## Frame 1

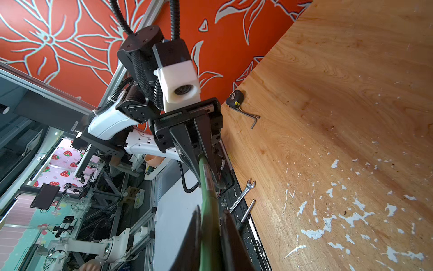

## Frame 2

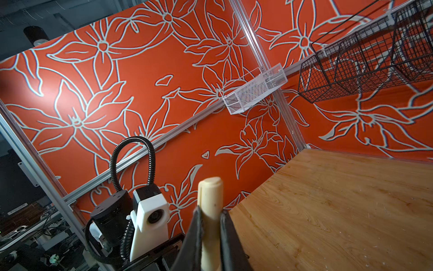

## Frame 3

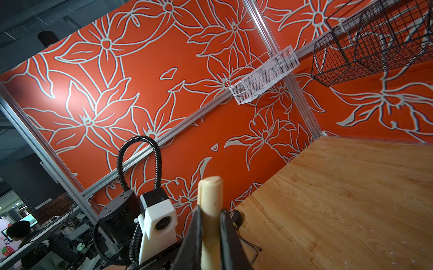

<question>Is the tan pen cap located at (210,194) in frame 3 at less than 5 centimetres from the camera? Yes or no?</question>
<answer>No.</answer>
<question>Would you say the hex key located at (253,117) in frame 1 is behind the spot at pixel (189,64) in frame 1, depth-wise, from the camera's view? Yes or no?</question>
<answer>Yes.</answer>
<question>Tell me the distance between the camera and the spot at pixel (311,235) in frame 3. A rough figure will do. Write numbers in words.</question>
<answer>Forty centimetres.</answer>
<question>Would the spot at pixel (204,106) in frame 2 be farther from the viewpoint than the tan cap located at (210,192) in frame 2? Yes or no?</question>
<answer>Yes.</answer>
